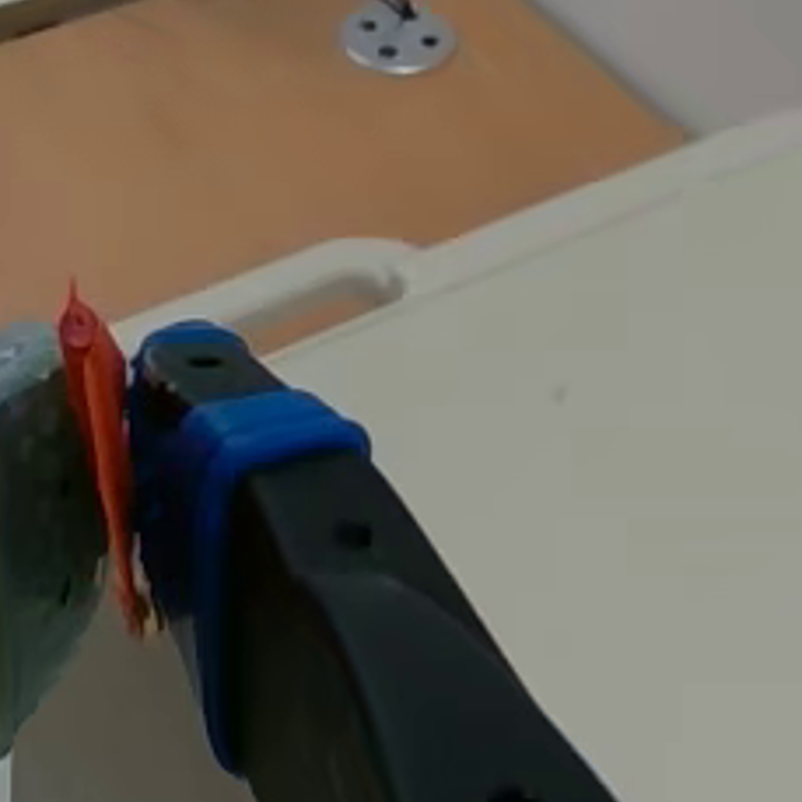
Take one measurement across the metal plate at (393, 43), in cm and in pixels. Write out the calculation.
True size: about 7.4 cm
Opposite edges: (340, 34), (455, 47)
Size in pixels = sqrt((455 - 340)^2 + (47 - 34)^2) = 116 px
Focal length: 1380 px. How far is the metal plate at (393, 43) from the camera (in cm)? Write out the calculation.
Distance from the camera = focal length * true size / size in pixels = 1380 * 7.4 / 116 = 88.0 cm
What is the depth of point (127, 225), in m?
0.77
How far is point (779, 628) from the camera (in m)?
0.36
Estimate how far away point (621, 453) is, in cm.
40.2
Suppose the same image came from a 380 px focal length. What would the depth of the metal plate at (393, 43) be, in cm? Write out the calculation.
Distance from the camera = focal length * true size / size in pixels = 380 * 7.4 / 116 = 24.2 cm
